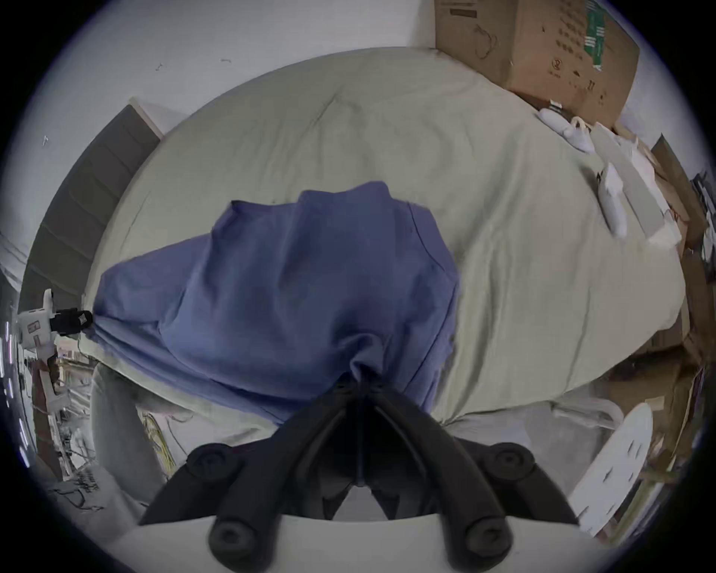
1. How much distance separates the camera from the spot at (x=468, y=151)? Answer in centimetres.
19.5
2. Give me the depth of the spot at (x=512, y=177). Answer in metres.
0.175
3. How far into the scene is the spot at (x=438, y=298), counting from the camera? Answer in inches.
5.5
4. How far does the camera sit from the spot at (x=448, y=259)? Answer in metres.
0.147
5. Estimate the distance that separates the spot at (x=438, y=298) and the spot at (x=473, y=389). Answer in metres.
0.071
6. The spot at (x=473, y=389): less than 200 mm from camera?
Yep.
